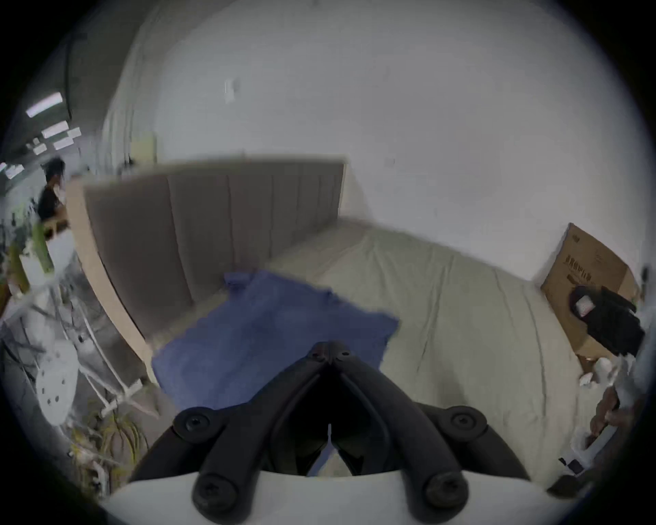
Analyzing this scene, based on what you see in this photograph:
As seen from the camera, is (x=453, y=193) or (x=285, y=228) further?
(x=453, y=193)

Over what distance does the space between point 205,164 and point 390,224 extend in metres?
1.03

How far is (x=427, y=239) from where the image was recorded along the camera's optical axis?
1.04 meters

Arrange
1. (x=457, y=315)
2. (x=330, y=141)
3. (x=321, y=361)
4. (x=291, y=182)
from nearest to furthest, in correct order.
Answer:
(x=321, y=361), (x=457, y=315), (x=291, y=182), (x=330, y=141)

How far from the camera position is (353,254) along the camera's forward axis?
743mm

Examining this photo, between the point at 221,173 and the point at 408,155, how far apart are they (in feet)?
3.14

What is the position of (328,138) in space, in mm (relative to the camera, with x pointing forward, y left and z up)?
(1060, -1, 782)

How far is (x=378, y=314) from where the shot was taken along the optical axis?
18.88 inches

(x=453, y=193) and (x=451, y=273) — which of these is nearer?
(x=451, y=273)

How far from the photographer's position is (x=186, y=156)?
1755 mm

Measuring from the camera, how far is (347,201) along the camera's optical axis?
1.20 m

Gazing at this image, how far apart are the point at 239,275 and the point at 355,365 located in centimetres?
48.4

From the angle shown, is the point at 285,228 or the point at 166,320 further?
the point at 285,228

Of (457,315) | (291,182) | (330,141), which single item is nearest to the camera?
(457,315)

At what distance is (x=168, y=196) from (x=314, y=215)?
2.122 ft

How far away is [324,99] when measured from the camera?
943 mm

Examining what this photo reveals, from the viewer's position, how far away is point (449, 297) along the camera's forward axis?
0.58 meters

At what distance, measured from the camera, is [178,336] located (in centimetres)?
32.0

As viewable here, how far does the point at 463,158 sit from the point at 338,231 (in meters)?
0.80

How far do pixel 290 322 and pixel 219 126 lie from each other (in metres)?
1.97

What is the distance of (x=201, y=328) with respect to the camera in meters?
0.35

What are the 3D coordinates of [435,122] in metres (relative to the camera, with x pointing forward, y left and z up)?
(0.757, -0.575, 0.757)

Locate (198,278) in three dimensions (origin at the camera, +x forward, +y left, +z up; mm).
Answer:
(408, 317, -36)
